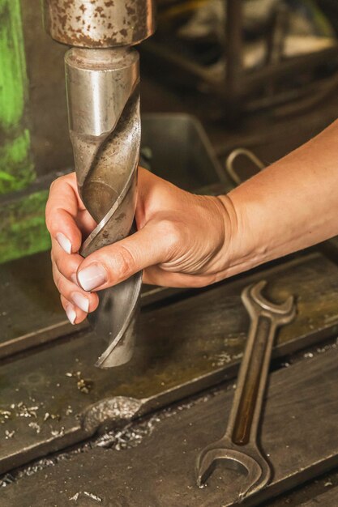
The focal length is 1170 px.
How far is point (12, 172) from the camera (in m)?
1.10
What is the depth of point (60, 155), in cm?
112.6
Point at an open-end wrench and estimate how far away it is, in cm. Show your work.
Location: (250, 396)
Edge pixels: (240, 500), (266, 283)
Size in pixels = √((266 - 240)² + (500 - 283)²) = 219 px
True size ≈ 17.5 cm
Depth = focal length · true size / size in pixels = 1170 · 17.5 / 219 = 93.5 cm
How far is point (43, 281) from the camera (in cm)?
106.0
